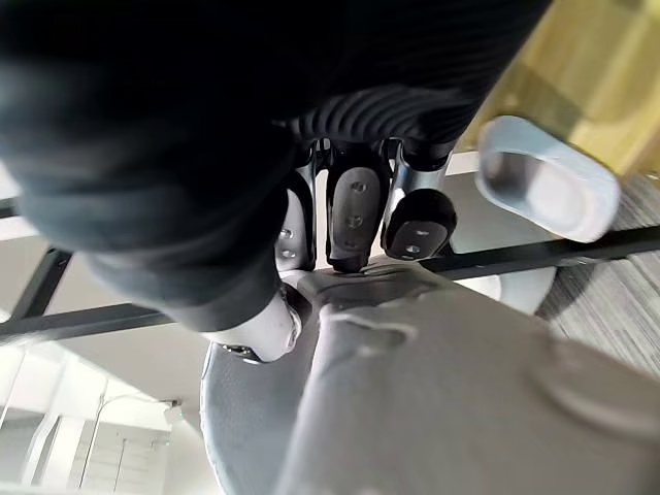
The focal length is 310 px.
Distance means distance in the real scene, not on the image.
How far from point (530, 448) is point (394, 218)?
0.261 ft

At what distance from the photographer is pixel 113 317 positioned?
38.3 centimetres

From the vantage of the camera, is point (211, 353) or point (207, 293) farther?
point (211, 353)

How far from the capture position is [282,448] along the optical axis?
97 mm

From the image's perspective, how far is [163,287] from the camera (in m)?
0.063

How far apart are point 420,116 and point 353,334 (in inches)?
2.79

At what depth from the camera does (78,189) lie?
0.144ft

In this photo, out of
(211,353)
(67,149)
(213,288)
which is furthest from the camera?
(211,353)

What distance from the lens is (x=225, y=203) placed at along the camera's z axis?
5.2 centimetres

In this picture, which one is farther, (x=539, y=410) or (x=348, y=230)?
(x=348, y=230)

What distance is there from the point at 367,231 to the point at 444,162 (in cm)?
3.7

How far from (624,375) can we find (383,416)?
83mm

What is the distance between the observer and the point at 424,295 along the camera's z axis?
0.422 feet

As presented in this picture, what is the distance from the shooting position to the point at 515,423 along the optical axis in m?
0.084

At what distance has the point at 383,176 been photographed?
0.103 meters

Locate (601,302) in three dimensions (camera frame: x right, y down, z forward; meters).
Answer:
(0.662, 0.094, 0.722)

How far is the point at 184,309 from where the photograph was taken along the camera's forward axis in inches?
2.73

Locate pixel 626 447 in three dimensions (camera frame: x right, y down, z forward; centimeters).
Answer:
(8.1, 4.9, 7.9)

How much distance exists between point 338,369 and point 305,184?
0.062m

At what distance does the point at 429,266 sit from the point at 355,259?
25.4 centimetres

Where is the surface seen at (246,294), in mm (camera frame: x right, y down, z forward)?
(-18, 8, 74)

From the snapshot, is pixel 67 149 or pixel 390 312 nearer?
pixel 67 149

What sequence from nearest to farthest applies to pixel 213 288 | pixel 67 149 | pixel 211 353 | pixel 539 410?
pixel 67 149
pixel 213 288
pixel 539 410
pixel 211 353
